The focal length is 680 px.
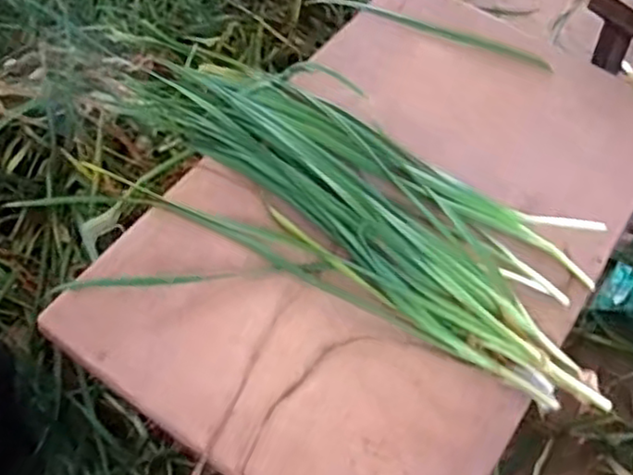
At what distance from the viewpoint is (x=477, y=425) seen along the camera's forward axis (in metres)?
0.502

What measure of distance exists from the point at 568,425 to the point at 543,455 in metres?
0.057

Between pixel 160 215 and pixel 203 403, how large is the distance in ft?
0.554

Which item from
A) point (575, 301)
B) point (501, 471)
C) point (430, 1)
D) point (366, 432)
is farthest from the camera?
point (501, 471)

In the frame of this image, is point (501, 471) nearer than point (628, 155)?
No

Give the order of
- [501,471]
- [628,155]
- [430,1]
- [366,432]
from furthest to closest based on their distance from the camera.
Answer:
1. [501,471]
2. [430,1]
3. [628,155]
4. [366,432]

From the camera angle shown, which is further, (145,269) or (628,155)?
(628,155)

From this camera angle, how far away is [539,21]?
1260 mm

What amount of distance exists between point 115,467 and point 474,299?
0.463 m

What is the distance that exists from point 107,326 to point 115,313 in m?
0.013

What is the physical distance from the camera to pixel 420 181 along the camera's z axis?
59.3 cm

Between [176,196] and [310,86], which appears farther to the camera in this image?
[310,86]

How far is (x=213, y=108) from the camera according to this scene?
634 millimetres

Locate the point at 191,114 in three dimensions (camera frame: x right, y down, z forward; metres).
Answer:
(-0.116, -0.114, 0.636)

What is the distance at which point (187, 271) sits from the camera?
569mm

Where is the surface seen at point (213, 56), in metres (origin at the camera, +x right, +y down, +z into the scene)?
(-0.144, -0.254, 0.957)

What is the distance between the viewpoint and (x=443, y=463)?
487 mm

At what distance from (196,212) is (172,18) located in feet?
1.614

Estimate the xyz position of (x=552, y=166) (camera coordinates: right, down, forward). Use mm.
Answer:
(225, -68, 637)

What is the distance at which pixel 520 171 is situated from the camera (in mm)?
630

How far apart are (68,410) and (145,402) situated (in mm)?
319

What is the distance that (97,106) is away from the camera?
83.9 centimetres

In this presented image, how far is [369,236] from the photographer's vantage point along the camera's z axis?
556 millimetres
